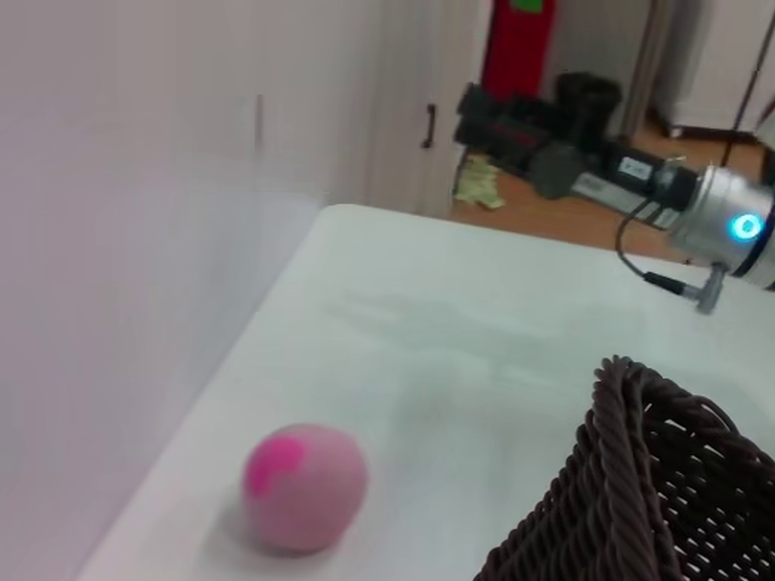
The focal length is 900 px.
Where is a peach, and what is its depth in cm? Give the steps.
Pixel: (303, 488)
Endpoints: (294, 554), (312, 425)
Apparent span = √((312 - 294)² + (554 - 425)²) = 130 px
True span ≈ 6.6 cm
Distance from the camera = focal length · true span / apparent span = 900 · 6.6 / 130 = 45.7 cm
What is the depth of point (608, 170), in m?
0.563
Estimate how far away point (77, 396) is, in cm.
39.5
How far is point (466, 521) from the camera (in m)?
0.514
